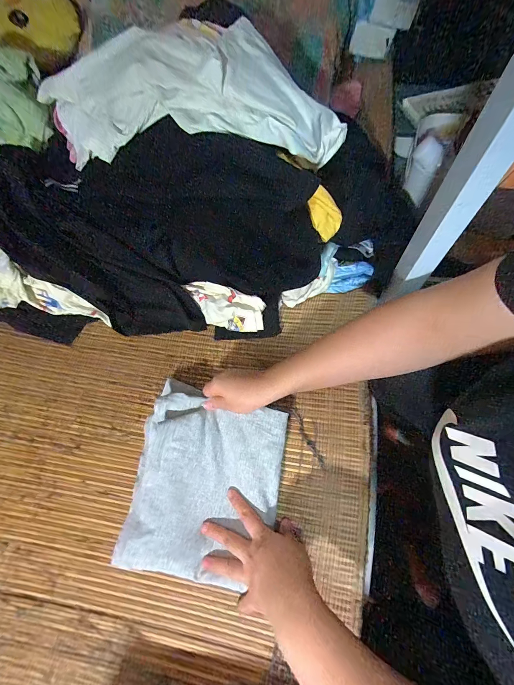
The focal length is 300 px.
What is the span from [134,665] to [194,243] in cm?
55.0

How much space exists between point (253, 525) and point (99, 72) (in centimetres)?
63.7

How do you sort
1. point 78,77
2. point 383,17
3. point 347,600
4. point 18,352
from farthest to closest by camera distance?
point 383,17 → point 18,352 → point 78,77 → point 347,600

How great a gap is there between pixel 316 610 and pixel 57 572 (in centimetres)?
34.6

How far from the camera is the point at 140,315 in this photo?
52.6cm

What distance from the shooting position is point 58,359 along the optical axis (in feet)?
1.67

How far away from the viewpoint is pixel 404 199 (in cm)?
52.3

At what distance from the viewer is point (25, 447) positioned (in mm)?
447

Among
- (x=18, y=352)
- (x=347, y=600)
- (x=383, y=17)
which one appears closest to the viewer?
(x=347, y=600)

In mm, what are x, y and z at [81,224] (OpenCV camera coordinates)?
(-277, -187, 468)

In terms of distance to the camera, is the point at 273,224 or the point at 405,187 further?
the point at 405,187

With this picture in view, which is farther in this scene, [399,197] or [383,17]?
[383,17]

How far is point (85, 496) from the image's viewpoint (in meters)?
0.43

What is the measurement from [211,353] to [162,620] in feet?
1.17

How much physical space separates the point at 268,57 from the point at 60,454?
1.994 ft

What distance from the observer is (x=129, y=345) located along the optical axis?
1.724 ft

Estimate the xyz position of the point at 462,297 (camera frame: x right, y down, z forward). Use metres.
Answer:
(0.194, -0.042, 0.281)

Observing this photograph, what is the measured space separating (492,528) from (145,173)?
534 mm

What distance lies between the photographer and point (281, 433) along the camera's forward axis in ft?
1.35

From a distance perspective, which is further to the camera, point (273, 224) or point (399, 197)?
point (399, 197)

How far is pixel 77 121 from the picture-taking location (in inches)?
17.08

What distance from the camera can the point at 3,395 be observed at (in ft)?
1.55

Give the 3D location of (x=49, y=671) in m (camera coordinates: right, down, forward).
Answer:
(-0.246, 0.390, 0.352)
